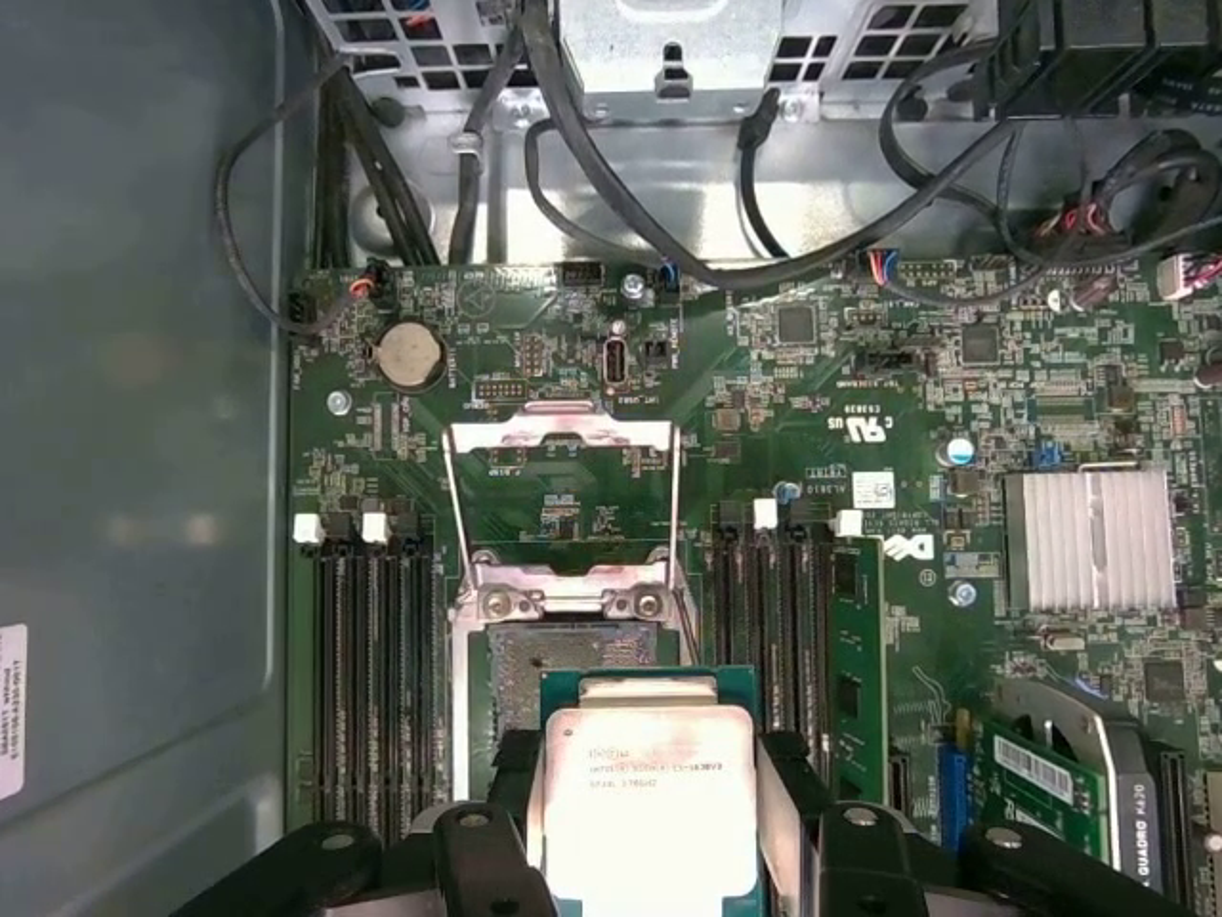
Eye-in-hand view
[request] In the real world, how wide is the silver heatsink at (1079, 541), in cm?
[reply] 4.6 centimeters
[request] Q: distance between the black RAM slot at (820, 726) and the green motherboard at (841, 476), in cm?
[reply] 7.6 centimeters
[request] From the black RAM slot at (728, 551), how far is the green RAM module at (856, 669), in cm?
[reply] 5.0 centimeters
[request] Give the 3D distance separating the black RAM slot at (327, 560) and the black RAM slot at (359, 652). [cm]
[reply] 3.0 centimeters
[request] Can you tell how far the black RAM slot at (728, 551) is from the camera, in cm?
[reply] 23.3 centimeters
